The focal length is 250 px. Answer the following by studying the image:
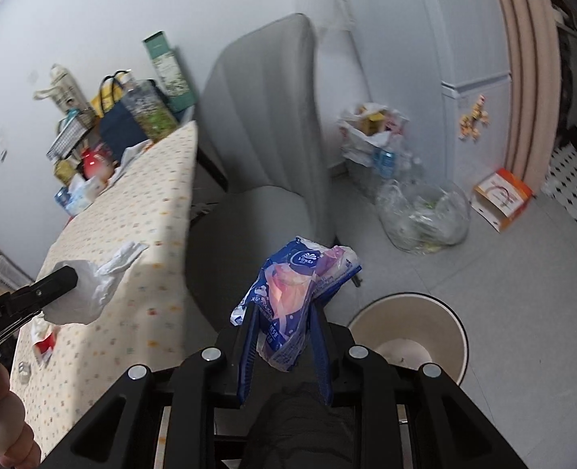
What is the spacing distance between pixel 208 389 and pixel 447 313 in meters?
0.448

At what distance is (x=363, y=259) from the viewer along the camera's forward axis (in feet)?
3.219

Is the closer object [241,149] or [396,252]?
[241,149]

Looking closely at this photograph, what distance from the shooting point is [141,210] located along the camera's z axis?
0.328m

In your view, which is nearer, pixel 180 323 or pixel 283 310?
pixel 283 310

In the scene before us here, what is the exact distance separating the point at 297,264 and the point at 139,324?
0.161m

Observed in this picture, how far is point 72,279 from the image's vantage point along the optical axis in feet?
0.444

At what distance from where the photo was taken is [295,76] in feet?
1.150

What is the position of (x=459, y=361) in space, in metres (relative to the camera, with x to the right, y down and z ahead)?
(0.302, 0.218, 0.314)

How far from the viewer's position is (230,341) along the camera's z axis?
3.37 inches

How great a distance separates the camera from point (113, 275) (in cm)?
16.2

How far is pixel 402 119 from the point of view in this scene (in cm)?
87.9

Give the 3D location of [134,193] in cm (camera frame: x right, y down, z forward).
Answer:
(-28.6, -7.9, 39.6)

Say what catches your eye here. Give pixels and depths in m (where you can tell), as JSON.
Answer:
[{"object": "beige waste bin", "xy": [411, 330], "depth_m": 0.514}, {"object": "empty blue tissue packet", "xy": [302, 285], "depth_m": 0.122}, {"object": "chair seat", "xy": [258, 225], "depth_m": 0.671}, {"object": "orange box", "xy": [502, 199]}]

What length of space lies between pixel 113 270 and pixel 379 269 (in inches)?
36.18

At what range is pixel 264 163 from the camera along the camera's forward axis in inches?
28.30

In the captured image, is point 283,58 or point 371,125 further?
point 371,125

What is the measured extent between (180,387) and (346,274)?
9.5 centimetres
